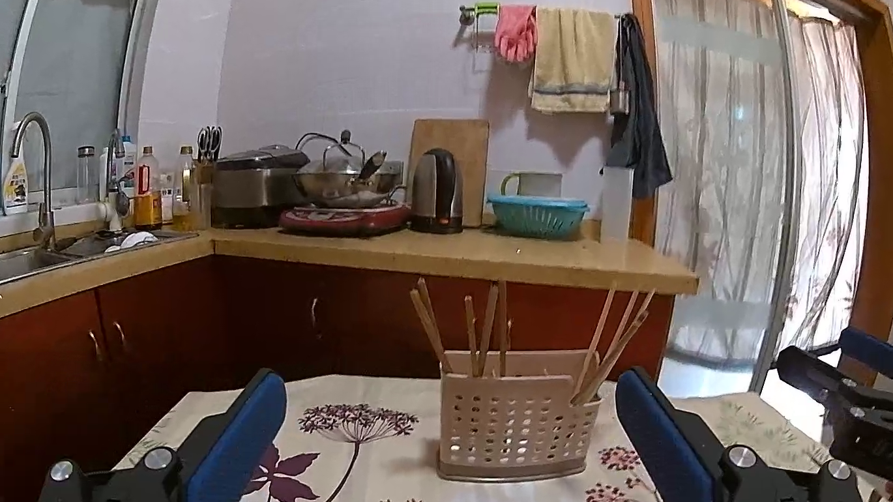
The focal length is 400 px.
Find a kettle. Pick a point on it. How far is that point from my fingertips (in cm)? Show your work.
Where the fingertips would meet: at (451, 365), depth: about 13.1 cm
Kettle: at (436, 176), depth: about 103.8 cm
Forward = object depth - fingertip depth = 103.8 - 13.1 = 90.7 cm
Right of the fingertips: about -4.1 cm
Down from the fingertips: about -25.5 cm
Straight-line distance = sqrt(forward^2 + right^2 + down^2) = sqrt(90.7^2 + (-4.1)^2 + (-25.5)^2) = 94.3 cm
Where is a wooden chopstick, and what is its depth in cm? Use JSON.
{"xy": [428, 323], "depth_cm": 36.9}
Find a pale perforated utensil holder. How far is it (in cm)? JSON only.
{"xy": [515, 426], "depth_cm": 40.2}
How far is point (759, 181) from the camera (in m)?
1.271
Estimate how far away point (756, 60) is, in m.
1.182
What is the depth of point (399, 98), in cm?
129.9
